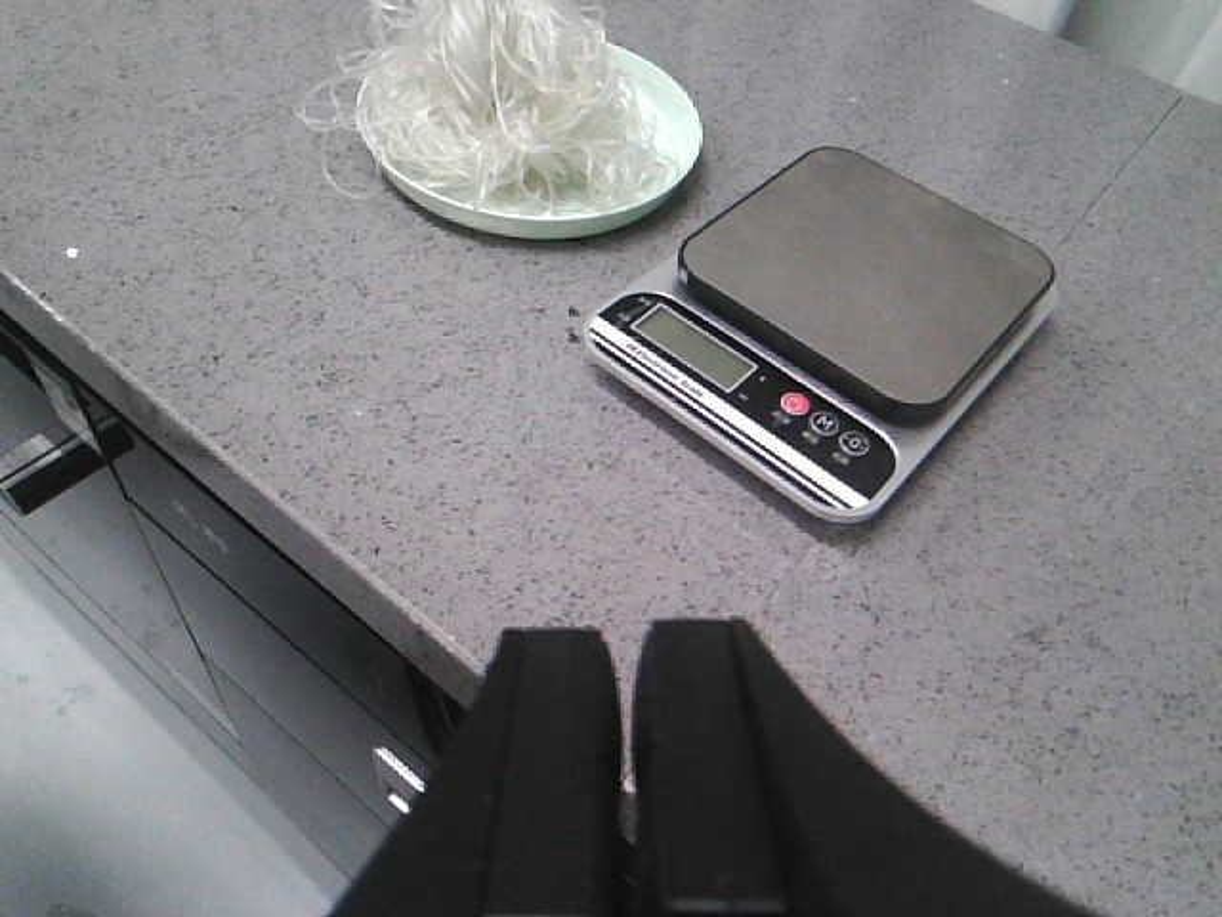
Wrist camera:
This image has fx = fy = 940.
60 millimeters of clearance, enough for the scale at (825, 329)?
nope
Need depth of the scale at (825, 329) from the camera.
That's 39.9 centimeters.
